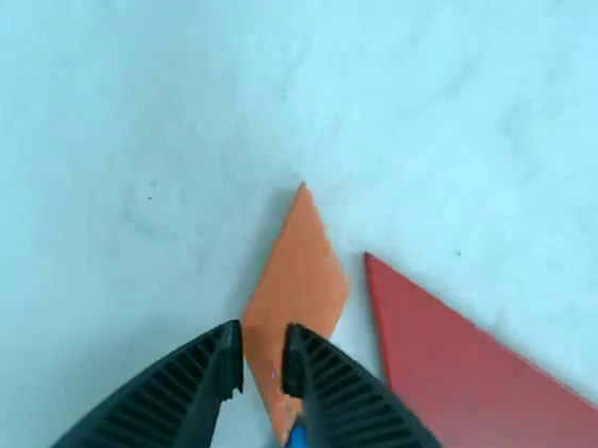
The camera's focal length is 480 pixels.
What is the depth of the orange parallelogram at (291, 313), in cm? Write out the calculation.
Physical size ~ 2.7 cm
Edges: (251, 297), (334, 330)
Apparent size = sqrt((334 - 251)**2 + (330 - 297)**2) = 89 px
Depth = focal length * physical size / apparent size = 480 * 2.7 / 89 = 14.6 cm
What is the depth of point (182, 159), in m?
0.15
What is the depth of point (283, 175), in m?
0.15
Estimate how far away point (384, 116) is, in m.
0.14
